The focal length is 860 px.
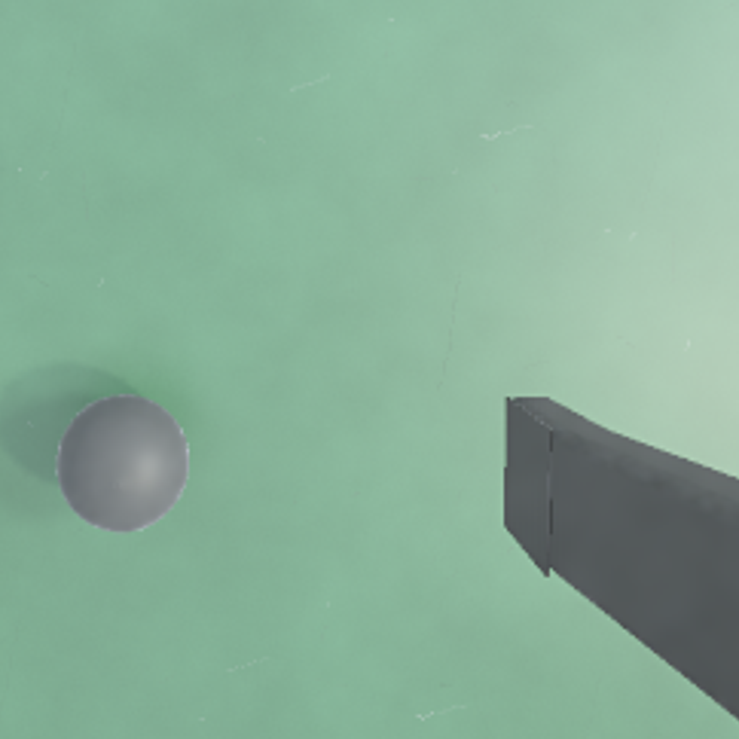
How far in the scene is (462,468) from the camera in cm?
32.5

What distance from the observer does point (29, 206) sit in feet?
0.913

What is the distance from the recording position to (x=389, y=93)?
29.1 centimetres

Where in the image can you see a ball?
(123, 462)

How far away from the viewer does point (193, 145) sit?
0.930 feet

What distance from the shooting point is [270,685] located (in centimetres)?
33.1

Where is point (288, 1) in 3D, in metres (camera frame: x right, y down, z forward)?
(-0.026, -0.125, 0.278)

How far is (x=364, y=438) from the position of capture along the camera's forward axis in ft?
1.039

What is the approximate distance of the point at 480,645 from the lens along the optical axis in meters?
0.340

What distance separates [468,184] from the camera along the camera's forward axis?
303 mm
